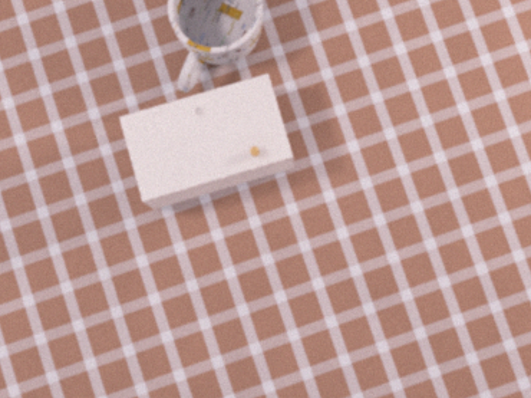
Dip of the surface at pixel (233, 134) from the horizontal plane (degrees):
0°
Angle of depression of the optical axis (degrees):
83°
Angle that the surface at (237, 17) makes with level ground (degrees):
0°
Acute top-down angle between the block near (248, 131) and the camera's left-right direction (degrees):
16°
